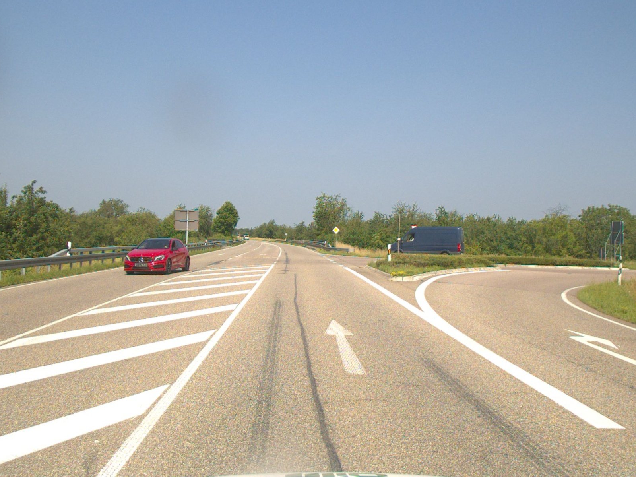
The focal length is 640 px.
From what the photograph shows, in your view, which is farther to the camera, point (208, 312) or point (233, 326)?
point (208, 312)

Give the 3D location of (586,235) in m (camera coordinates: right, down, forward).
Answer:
(25.23, -0.30, 61.07)

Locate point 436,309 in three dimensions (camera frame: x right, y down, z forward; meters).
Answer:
(2.73, 1.57, 14.88)

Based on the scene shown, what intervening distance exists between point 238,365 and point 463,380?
106 inches

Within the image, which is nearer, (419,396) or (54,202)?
(419,396)

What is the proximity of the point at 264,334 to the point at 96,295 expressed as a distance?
7.98 metres

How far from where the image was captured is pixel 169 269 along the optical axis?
86.5ft

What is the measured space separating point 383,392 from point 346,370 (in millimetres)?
1165

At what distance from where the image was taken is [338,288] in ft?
66.5

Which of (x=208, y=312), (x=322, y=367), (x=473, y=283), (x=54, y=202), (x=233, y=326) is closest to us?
(x=322, y=367)

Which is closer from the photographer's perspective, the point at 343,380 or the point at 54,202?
the point at 343,380

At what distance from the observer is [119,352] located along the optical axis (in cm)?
860

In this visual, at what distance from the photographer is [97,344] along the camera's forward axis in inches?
363

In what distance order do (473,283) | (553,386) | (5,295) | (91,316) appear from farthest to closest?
(473,283), (5,295), (91,316), (553,386)

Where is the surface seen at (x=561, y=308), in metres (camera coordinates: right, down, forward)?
(6.33, 1.74, 16.89)

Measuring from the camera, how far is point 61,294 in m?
17.1

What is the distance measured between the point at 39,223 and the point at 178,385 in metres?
31.6

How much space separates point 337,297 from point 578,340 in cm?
738

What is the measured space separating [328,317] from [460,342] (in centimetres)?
348

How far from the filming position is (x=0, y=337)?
387 inches

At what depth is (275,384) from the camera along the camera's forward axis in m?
6.83

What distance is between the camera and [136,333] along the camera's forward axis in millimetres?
10240

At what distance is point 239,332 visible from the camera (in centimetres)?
1062
